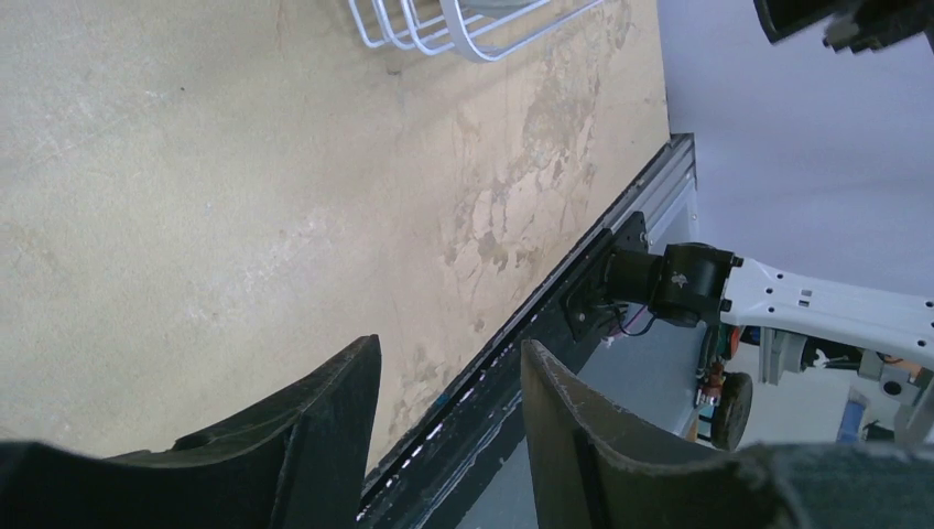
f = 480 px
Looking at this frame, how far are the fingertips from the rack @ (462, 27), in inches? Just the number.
6.4
